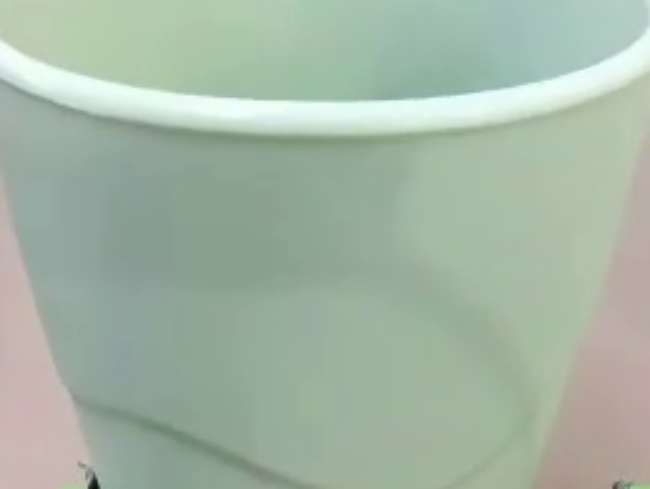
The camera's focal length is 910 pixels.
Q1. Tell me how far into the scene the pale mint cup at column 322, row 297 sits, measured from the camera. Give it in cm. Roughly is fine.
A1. 8 centimetres

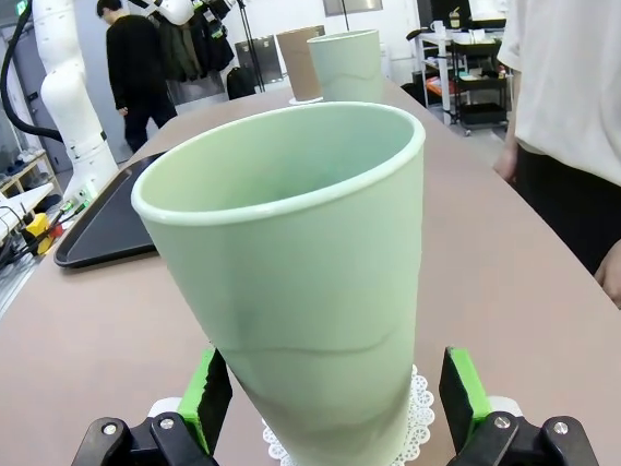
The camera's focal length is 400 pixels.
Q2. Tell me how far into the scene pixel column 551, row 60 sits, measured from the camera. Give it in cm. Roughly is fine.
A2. 43 centimetres

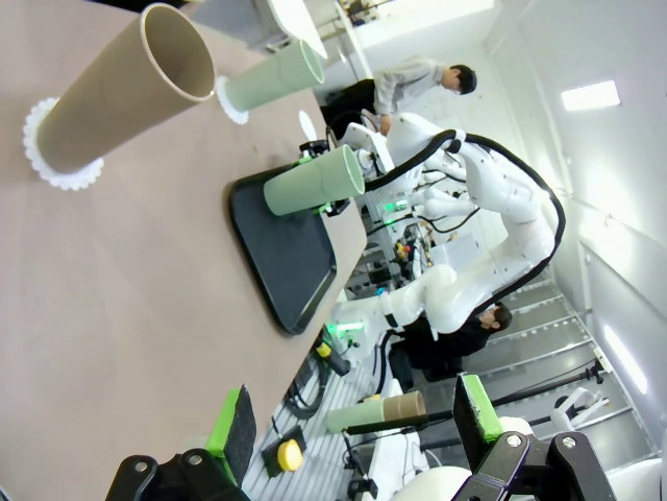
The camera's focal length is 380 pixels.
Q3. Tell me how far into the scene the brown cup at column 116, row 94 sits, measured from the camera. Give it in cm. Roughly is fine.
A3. 21 centimetres

